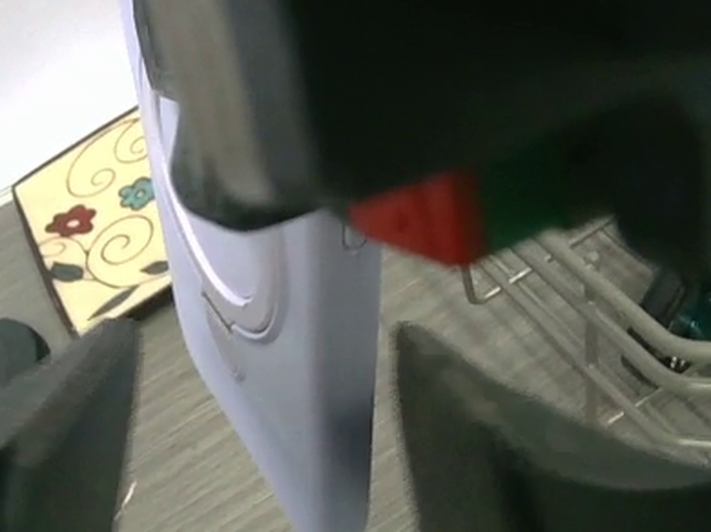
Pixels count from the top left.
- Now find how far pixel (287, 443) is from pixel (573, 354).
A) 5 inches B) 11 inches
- B)
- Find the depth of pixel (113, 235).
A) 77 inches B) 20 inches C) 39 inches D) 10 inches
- B)
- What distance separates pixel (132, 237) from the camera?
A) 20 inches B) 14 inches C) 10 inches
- A)
